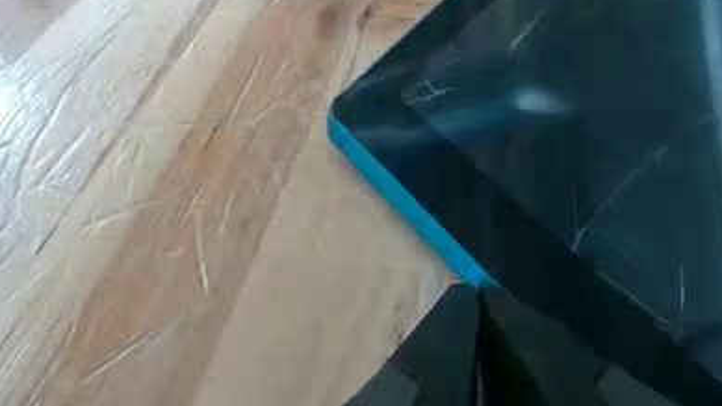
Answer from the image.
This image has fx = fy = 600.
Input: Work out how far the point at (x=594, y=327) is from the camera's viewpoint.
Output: 0.096 m
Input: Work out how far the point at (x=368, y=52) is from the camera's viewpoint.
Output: 0.151 m
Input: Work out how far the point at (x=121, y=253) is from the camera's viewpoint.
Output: 0.116 m
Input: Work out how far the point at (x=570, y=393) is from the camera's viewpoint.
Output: 0.064 m
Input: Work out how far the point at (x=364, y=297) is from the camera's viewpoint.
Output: 0.107 m
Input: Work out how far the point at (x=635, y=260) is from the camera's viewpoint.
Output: 0.103 m
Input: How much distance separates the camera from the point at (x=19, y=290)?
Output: 0.112 m
